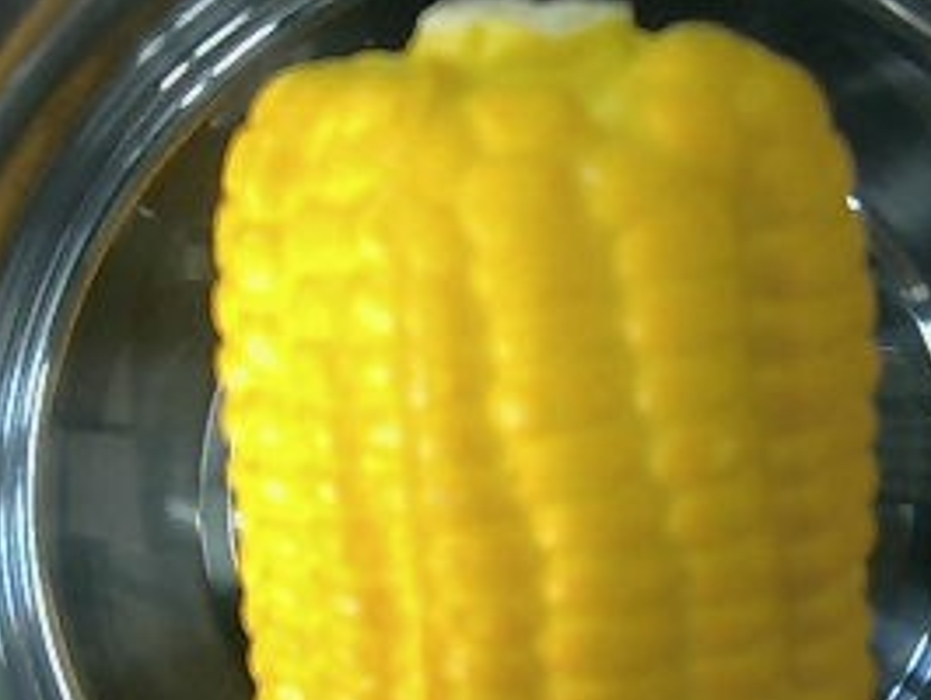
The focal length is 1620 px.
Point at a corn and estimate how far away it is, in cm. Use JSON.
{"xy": [544, 302], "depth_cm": 11.0}
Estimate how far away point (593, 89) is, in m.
0.114
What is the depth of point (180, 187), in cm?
25.0
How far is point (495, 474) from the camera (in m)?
0.112
